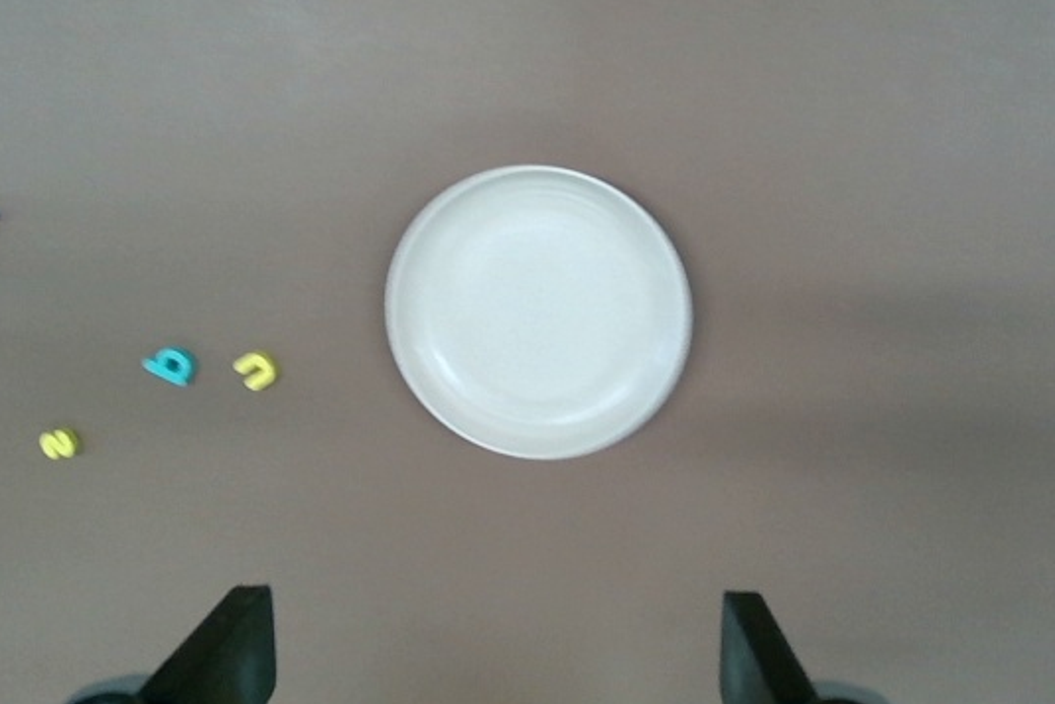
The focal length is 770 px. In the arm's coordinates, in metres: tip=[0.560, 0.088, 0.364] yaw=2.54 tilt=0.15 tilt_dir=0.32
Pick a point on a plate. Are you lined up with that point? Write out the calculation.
Plate: pixel (539, 292)
Spot straight below the gripper: (581, 294)
Error right in the picture ≈ -0.029 m
Error up in the picture ≈ 0.001 m
Picture right, in the arm's axes = (cos(yaw), sin(yaw)) = (cos(2.54), sin(2.54)) = (-0.824, 0.566)
Picture up, in the arm's axes = (-sin(yaw), cos(yaw)) = (-0.566, -0.824)
Move = error right × picture right + error up × picture up = -0.029 × (-0.824, 0.566) + 0.001 × (-0.566, -0.824) = (0.023, -0.017) m
Goal = tip + move = (0.560, 0.088) + (0.023, -0.017) = (0.583, 0.071) m
Length of the move = √(0.023² + (-0.017)²) = 0.029 m
Lined up (within 0.02 m)? 0.029 ≥ 0.02, so no
